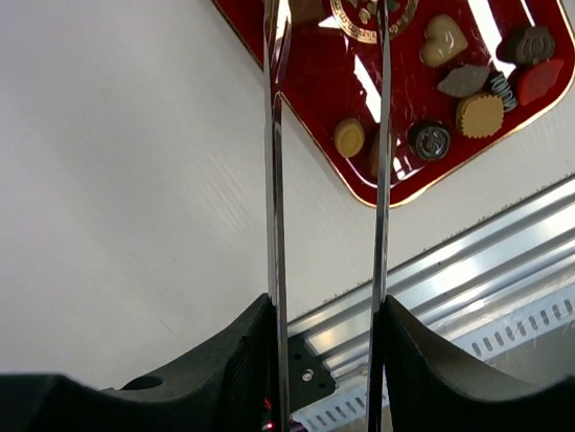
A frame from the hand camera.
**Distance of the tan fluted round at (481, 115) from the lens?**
Estimated at 264 millimetres.

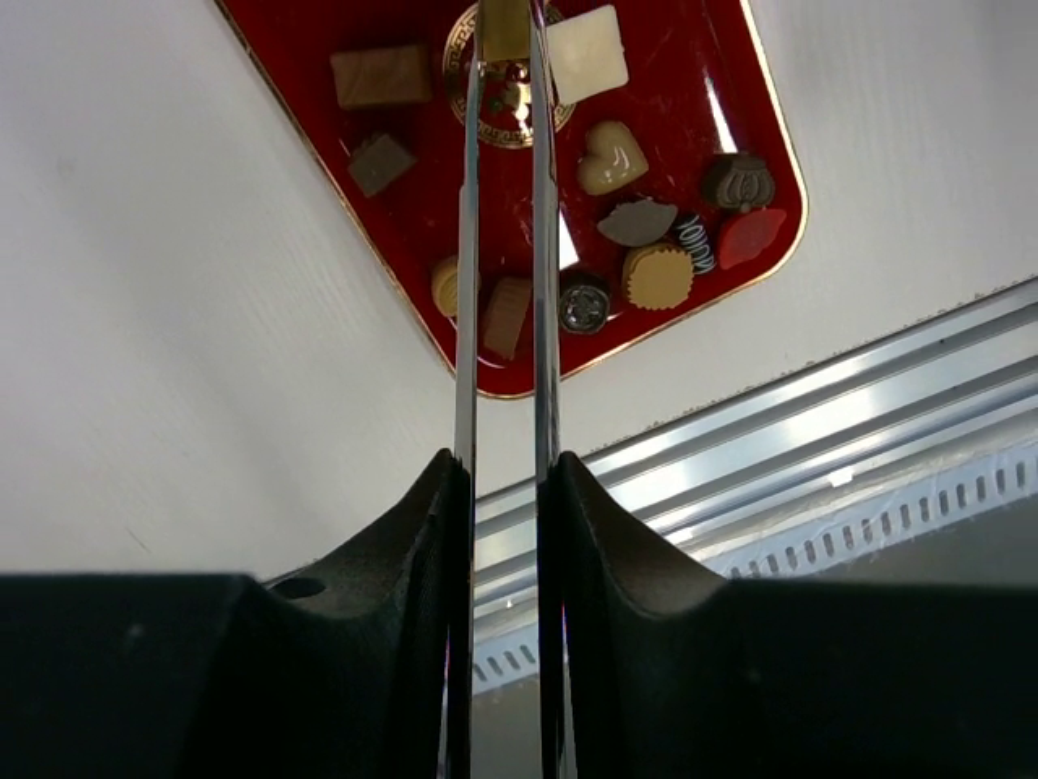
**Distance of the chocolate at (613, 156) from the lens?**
Estimated at 255 millimetres.

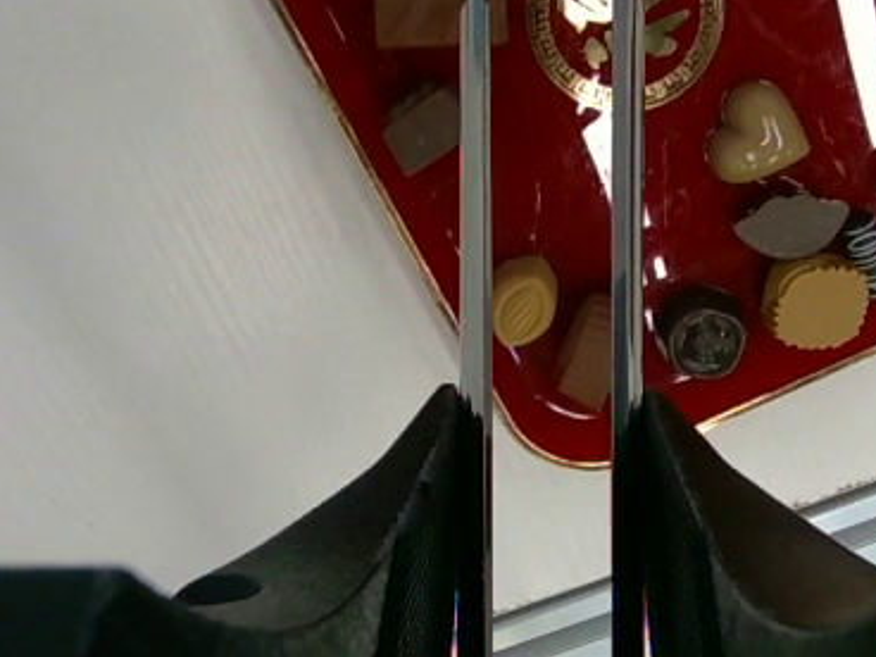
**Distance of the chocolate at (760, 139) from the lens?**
Estimated at 263 millimetres.

